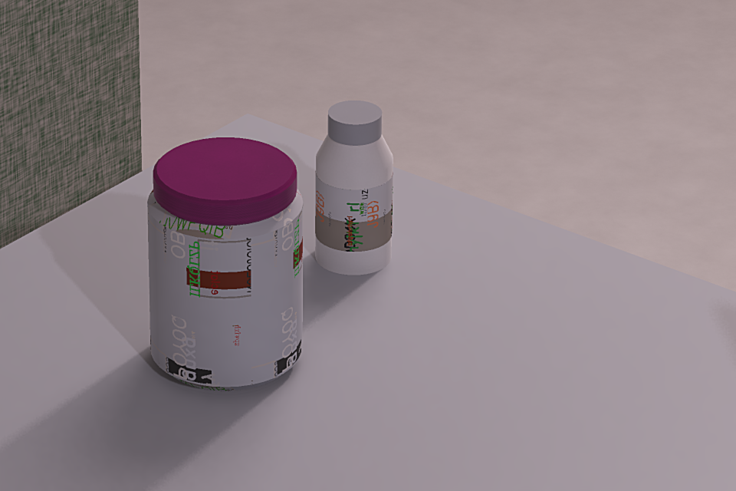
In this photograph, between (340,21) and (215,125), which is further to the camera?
(340,21)

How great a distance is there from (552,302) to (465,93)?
1971 mm

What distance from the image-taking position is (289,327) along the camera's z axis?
174.5 cm

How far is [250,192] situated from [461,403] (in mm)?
160

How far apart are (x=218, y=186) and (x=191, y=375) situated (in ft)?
0.35

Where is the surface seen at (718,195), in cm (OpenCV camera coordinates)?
(37.9, -5.4, 358.5)

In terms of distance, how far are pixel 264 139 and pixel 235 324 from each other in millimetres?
301

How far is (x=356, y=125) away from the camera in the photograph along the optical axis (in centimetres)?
182.2

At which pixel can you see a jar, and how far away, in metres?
(225,263), 1.705 metres

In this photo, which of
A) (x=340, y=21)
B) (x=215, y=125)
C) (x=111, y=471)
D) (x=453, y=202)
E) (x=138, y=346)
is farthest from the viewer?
(x=340, y=21)

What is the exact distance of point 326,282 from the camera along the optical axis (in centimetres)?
185.2

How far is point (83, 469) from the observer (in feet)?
5.51

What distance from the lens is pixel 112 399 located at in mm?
1740

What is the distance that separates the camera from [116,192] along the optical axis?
1943 millimetres

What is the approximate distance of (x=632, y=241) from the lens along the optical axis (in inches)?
137.48

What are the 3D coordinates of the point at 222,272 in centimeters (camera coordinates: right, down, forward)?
(-7.5, 1.4, 170.8)

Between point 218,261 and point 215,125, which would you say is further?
point 215,125

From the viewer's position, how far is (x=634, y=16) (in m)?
3.98
